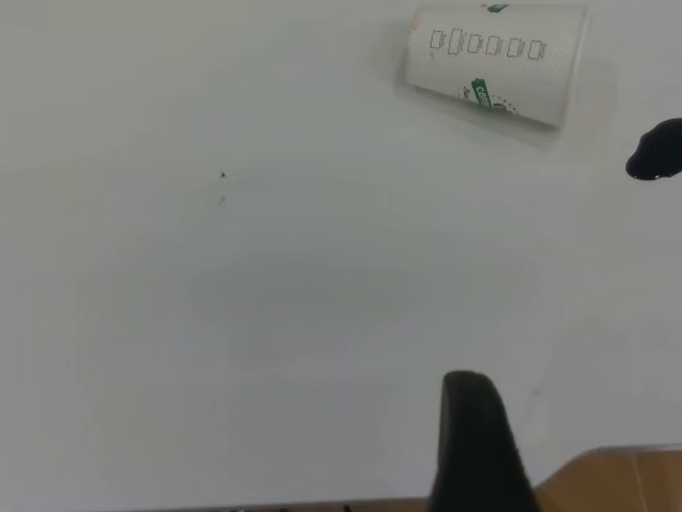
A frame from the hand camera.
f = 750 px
Which is closer to where the photo was taken from, the spot at <70, 462> or the spot at <59, 153>?

spot at <70, 462>

Which is closer to where the photo was taken from, the spot at <172, 444> or the spot at <386, 215>?

spot at <172, 444>

Which is closer to where the photo was taken from, the spot at <33, 475> or the spot at <147, 183>?

spot at <33, 475>

How distant is the spot at <147, 183> from the spot at <70, 462>? I need it in cm.

19.5

